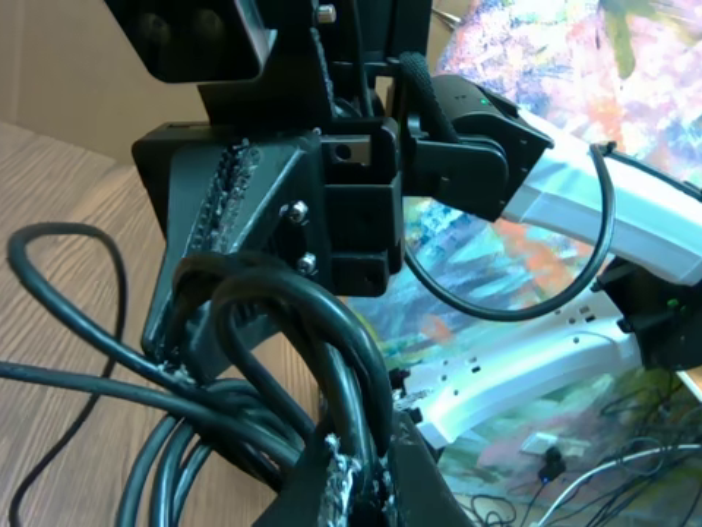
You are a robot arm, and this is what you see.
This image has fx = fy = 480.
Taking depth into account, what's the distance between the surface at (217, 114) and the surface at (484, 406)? 12.8 in
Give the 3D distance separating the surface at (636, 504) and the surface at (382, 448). 60.5 in
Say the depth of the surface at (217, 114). 7.3 in
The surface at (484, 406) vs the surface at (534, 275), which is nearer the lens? the surface at (484, 406)
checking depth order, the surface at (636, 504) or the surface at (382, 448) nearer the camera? the surface at (382, 448)
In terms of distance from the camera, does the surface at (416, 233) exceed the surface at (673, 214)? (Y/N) Y
